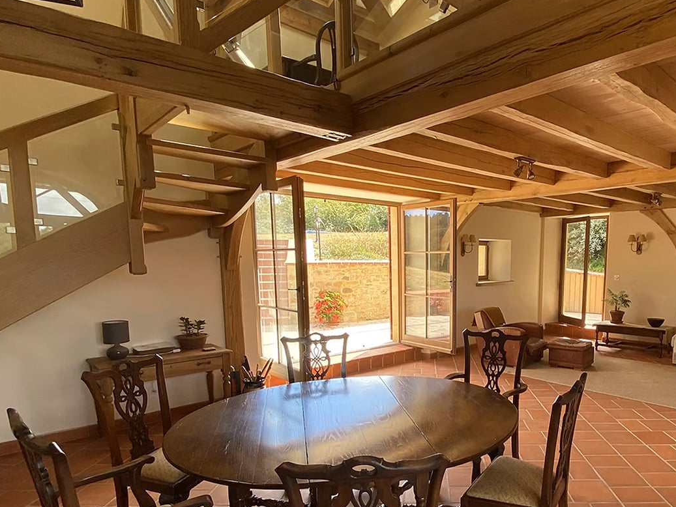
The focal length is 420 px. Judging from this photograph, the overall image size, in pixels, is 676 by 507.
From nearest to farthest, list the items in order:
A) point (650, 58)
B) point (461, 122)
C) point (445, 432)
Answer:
point (650, 58)
point (445, 432)
point (461, 122)

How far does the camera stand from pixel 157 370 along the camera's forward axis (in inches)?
88.2

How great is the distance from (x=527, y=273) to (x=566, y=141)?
4.51 m

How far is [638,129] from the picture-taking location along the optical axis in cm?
282

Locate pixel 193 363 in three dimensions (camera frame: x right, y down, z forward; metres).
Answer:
(-1.22, 0.96, 3.58)

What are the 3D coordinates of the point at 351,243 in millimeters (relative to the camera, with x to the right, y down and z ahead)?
(325, -181, 9401)

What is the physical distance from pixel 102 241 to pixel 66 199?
41 centimetres

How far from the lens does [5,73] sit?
10.8ft

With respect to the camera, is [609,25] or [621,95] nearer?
[609,25]

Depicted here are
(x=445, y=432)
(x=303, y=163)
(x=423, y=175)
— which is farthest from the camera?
(x=423, y=175)

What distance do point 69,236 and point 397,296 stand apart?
14.1 ft

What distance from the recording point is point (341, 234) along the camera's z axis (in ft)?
30.4

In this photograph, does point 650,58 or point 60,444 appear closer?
point 650,58

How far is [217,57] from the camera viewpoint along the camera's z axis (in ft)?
6.23

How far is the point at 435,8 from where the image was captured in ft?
11.6

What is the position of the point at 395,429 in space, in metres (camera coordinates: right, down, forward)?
(0.25, 0.76, 1.72)

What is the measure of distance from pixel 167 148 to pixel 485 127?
6.47 feet

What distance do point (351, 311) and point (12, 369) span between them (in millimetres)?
5426

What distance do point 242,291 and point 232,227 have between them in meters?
0.70

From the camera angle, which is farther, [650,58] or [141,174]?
[141,174]

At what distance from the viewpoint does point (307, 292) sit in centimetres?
333

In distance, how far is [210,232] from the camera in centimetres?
411

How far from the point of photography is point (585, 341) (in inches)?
208
